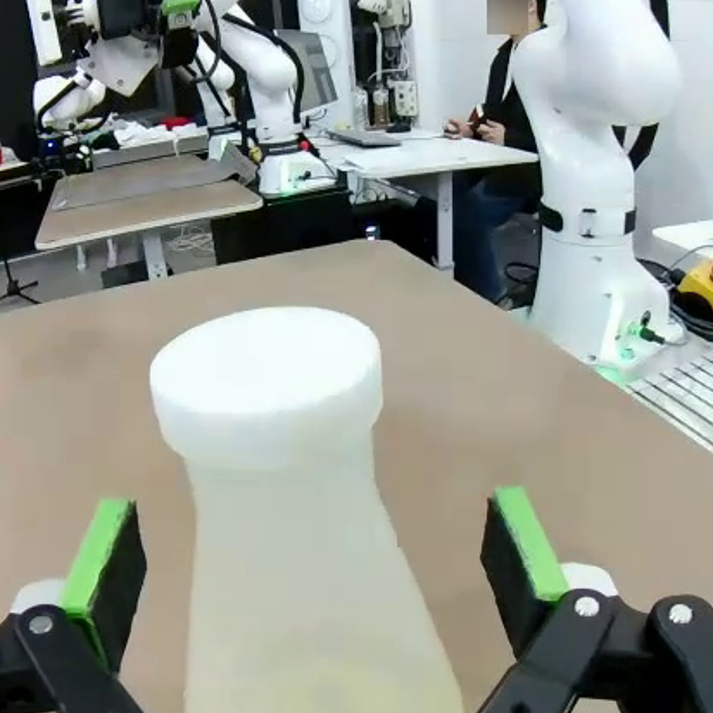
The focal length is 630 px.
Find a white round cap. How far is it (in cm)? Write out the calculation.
Location: (254, 385)
Endpoints: (154, 405), (380, 368)
Size in pixels = sqrt((380 - 154)^2 + (405 - 368)^2) = 229 px
Physical size ≈ 5.0 cm
Depth = focal length * physical size / size in pixels = 630 * 5.0 / 229 = 13.8 cm
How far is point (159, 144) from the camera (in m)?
3.04
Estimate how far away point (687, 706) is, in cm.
7.0
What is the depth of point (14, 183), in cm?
331.6
